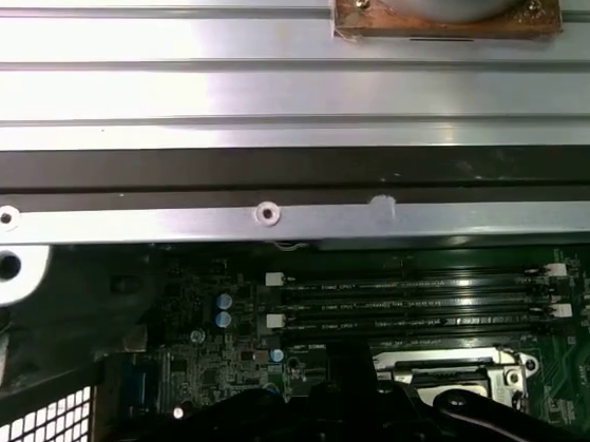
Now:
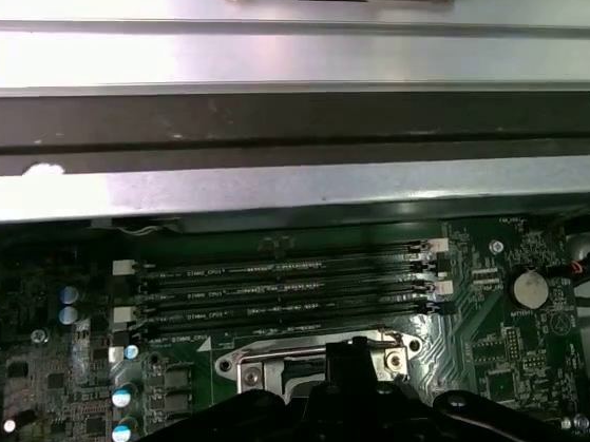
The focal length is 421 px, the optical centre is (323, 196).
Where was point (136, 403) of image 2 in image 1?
hidden
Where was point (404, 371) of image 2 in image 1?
[523, 389]
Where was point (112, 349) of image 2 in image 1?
[256, 352]
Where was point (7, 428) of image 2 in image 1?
[176, 415]
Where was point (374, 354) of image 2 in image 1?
[491, 371]
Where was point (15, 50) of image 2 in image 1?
[168, 86]
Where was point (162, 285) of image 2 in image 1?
[299, 296]
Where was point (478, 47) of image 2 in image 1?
[579, 83]
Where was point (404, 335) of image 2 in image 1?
[521, 355]
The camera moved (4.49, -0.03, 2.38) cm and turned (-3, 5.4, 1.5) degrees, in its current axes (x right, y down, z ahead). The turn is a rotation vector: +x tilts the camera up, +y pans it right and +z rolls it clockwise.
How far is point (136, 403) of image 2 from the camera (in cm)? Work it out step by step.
Same point in image 1: hidden, so can't triangulate
Estimated depth ≈ 19.0 cm
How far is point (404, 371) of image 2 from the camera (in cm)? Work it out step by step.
Same point in image 1: (523, 389)
Lens distortion: small
Without the rotation = (523, 389) rotated by (3, -5.4, -1.5) degrees = (477, 352)
Disparity in x = 477 - 404 = 73 px
Pixels from centre = 477 - 323 = 154 px
Depth = (focal length · move right - pixels from centre · move ahead) / disparity = (421 · 4.49 - 154 · 2.38) / 73 = (1890.29 - 366.52) / 73 = 1523.77 / 73 = 20.9 cm
